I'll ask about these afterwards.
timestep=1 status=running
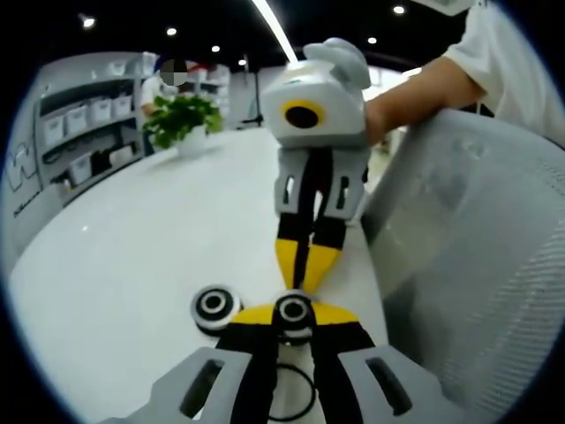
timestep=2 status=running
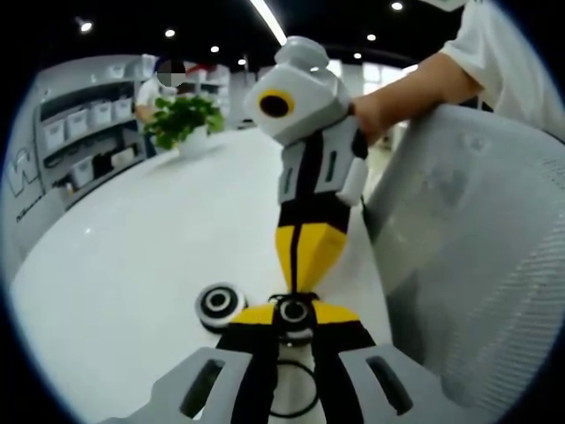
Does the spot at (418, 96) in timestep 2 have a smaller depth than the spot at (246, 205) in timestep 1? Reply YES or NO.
YES.
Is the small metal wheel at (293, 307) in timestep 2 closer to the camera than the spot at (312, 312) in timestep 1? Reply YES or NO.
NO.
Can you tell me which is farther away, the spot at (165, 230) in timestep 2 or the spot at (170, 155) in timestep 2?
The spot at (170, 155) in timestep 2.
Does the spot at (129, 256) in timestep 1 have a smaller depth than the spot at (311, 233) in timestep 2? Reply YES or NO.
NO.
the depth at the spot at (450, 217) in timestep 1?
131 millimeters.
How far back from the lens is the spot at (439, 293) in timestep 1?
116 millimeters.
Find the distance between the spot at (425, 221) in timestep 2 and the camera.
165 millimeters.
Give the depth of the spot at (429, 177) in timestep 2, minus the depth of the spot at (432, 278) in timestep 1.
40 millimeters.
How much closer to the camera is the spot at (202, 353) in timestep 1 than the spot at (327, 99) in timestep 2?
62 millimeters.
